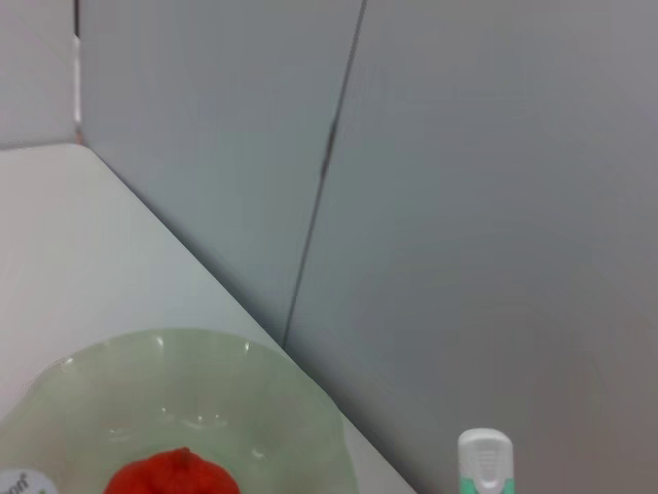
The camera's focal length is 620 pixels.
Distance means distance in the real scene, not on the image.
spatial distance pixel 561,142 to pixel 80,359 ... 0.337 metres
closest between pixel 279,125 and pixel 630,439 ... Pixel 630,439
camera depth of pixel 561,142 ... 0.343 metres
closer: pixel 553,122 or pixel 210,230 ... Pixel 553,122
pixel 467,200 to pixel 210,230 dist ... 0.313 metres
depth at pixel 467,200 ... 0.396 metres
